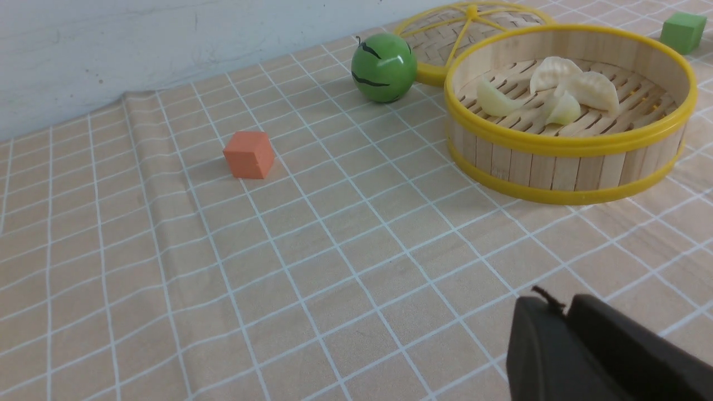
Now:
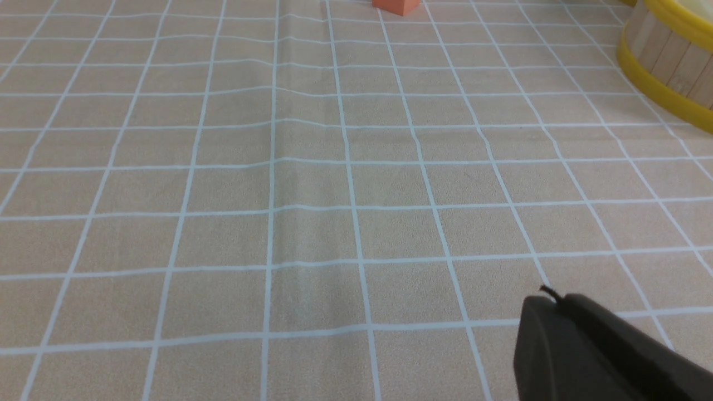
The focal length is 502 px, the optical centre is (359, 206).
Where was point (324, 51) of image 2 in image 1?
[205, 248]
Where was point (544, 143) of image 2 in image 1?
[412, 271]
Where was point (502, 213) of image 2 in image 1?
[397, 362]
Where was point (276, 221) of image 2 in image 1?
out of view
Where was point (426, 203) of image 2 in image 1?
[334, 379]
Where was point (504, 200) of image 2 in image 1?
[396, 347]
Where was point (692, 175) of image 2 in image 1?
[533, 253]
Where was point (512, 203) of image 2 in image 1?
[402, 347]
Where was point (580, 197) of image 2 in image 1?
[453, 316]
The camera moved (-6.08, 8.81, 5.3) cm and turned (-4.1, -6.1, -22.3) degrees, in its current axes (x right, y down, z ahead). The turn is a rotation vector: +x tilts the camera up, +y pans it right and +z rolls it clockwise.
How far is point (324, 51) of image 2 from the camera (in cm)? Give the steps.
Same point in image 1: (205, 248)
Lens distortion: small
Without the rotation = (205, 248) rotated by (4.1, 6.1, 22.3) degrees = (263, 162)
Disparity in y = 162 - 51 = 111 px
Pixels from centre = 162 - 206 = -44 px
Depth = (focal length * move down - pixels from centre * move ahead) / disparity = (502 * 8.81 - (-44) * 5.3) / 111 = (4422.62 - (-233.2)) / 111 = 4655.82 / 111 = 41.9 cm
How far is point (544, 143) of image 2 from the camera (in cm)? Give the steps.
Same point in image 1: (412, 271)
Lens distortion: small
Without the rotation = (412, 271) rotated by (4.1, 6.1, 22.3) degrees = (443, 262)
Disparity in y = 262 - 143 = 119 px
Pixels from centre = 262 - 206 = 56 px
Depth = (focal length * move down - pixels from centre * move ahead) / disparity = (502 * 8.81 - 56 * 5.3) / 119 = (4422.62 - 296.8) / 119 = 4125.82 / 119 = 34.7 cm
